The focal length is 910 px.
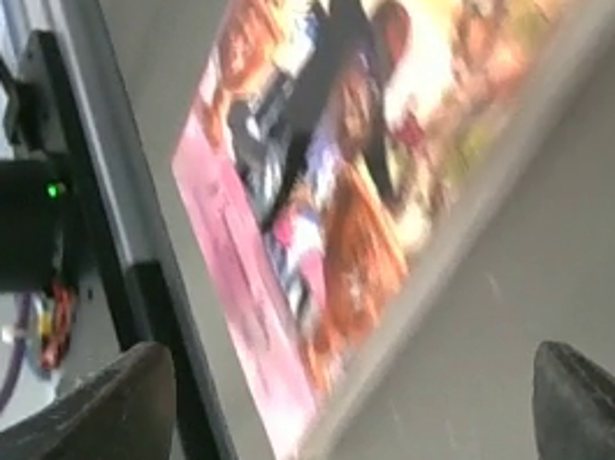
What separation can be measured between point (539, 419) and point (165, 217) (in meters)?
0.241

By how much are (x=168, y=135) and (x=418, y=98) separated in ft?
0.554

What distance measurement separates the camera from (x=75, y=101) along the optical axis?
1.448 feet

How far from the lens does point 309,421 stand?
24.9 centimetres

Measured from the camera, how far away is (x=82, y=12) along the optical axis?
44.2cm

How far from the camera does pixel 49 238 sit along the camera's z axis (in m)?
0.413

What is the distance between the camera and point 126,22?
0.389 m

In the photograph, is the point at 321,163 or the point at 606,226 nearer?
the point at 606,226

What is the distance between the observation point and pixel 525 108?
182 millimetres

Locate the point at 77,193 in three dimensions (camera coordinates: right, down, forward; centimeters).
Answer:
(-10.1, -1.6, 41.1)

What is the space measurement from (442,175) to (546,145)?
24 millimetres

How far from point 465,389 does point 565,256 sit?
0.045m

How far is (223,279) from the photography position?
0.298 m

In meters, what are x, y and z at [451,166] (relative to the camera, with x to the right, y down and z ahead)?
(0.031, -0.014, 0.196)

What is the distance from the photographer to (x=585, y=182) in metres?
0.179

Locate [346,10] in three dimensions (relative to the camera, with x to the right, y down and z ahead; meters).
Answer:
(0.010, -0.056, 0.234)

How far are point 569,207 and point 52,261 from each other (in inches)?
11.35

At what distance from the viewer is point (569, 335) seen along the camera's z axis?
0.184m

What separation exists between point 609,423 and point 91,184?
13.44 inches
